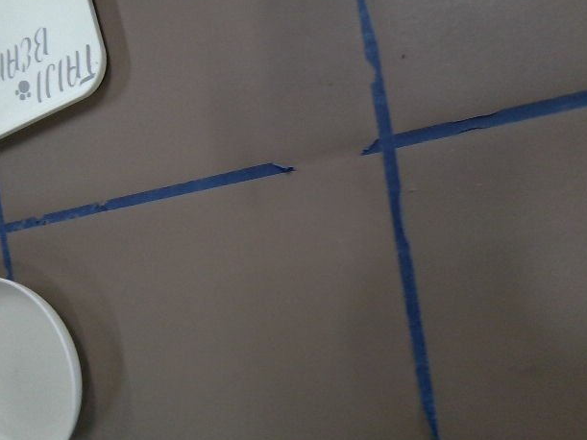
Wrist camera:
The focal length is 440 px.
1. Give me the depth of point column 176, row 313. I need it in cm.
Around 39.6 cm.
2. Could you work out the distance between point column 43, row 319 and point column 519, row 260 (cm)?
Straight line: 43.0 cm.
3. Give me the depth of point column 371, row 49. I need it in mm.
The camera is 325 mm from point column 371, row 49.
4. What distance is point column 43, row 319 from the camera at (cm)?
It's about 43.9 cm away.
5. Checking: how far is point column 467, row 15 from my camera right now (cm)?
It's 30.3 cm away.
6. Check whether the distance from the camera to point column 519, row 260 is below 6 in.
no
